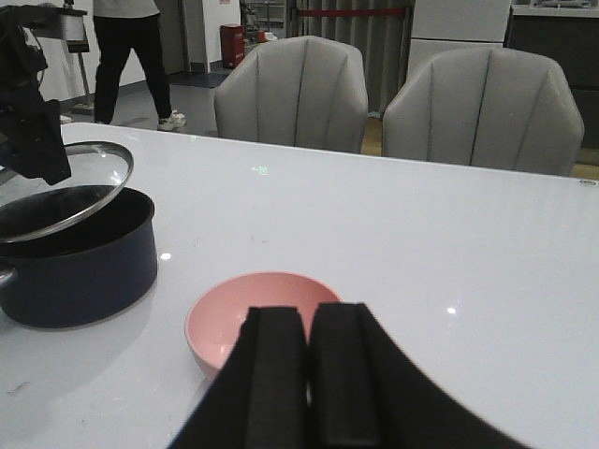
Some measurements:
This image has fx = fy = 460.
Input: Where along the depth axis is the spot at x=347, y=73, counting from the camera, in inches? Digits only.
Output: 52.6
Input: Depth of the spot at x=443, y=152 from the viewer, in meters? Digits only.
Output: 1.293
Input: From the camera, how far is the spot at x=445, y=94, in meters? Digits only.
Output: 1.260
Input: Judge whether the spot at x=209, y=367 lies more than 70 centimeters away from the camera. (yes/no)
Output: no
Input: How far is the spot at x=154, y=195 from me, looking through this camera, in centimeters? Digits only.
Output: 75.4
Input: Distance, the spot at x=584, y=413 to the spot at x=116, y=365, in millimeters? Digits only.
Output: 396
